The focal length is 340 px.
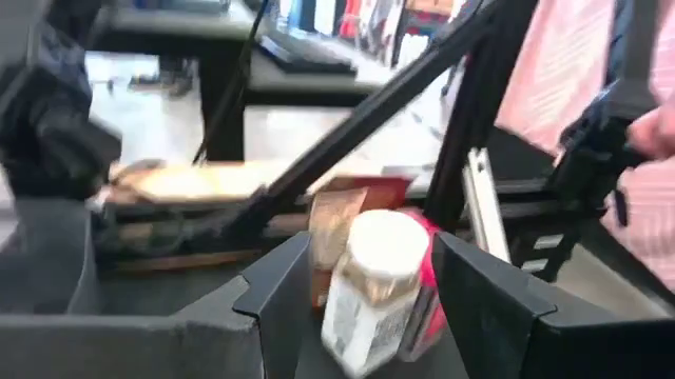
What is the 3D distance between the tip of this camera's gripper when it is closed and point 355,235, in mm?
88

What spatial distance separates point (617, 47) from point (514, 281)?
59.7 cm

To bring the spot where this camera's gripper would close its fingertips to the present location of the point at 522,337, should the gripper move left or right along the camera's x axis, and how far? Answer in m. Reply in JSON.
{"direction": "right", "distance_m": 0.024}

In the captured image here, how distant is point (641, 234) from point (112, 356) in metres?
2.093

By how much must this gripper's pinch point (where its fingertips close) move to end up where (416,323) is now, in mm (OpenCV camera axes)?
(41, 69, 120)

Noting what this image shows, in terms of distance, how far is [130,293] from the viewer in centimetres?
26.8

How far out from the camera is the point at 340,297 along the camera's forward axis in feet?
0.703

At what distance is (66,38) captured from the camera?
241 mm

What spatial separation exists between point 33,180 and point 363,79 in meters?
0.587

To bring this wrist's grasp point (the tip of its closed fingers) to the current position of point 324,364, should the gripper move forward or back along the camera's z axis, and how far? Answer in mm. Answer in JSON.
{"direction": "forward", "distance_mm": 129}

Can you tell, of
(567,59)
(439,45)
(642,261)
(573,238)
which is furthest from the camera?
(567,59)

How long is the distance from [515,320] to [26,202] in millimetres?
314

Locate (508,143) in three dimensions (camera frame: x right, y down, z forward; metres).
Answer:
(1.089, -0.319, 2.200)

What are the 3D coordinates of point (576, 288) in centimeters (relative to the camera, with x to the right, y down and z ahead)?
(110.8, 45.1, 158.9)

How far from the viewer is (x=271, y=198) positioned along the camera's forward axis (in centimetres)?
30.3

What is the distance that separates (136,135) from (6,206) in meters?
2.223

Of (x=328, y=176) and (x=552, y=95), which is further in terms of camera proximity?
(x=552, y=95)

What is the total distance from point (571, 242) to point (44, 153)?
0.572 m

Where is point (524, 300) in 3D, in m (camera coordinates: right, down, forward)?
(0.035, 0.020, 0.064)

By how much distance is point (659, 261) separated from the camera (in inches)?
59.12

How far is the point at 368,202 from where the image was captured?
0.242 metres

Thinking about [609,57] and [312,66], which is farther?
[312,66]

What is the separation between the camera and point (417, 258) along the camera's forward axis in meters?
0.188

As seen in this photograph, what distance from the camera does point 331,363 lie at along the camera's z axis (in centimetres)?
24.0

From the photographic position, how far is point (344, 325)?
21.7 cm

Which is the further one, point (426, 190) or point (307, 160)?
point (426, 190)

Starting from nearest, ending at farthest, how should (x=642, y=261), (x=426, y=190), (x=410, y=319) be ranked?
(x=410, y=319) < (x=426, y=190) < (x=642, y=261)
